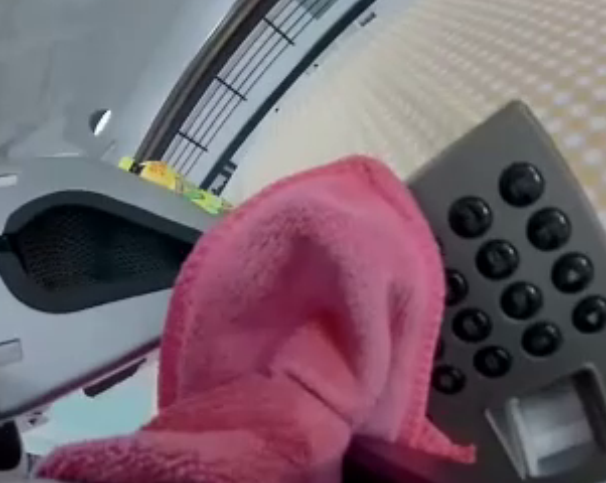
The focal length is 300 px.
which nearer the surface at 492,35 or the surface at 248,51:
surface at 492,35
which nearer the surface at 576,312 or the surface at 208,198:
surface at 576,312
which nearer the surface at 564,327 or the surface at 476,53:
surface at 564,327
